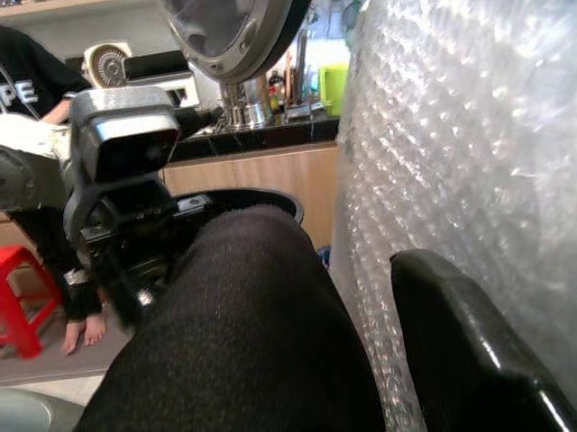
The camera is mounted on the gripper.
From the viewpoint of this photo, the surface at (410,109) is 12.1 centimeters away.
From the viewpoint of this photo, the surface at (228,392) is 6.1 centimeters away.
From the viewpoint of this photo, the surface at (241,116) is 112.3 centimeters away.
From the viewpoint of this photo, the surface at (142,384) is 6.2 centimeters away.
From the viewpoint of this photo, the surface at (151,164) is 20.8 centimeters away.
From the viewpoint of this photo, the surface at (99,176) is 19.7 centimeters away.
